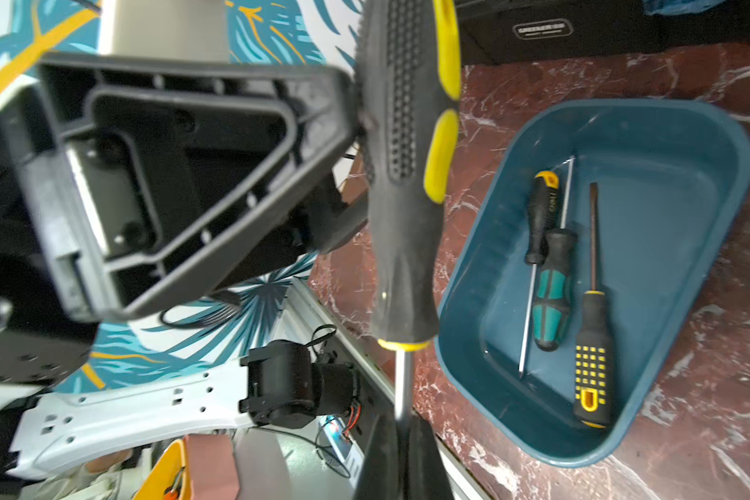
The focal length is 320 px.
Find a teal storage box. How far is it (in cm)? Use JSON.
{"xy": [666, 154], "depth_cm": 24.9}
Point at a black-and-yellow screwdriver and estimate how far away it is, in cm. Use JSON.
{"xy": [594, 379], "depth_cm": 23.5}
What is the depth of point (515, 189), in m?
0.313
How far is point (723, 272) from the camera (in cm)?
22.2
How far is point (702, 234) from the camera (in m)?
0.229
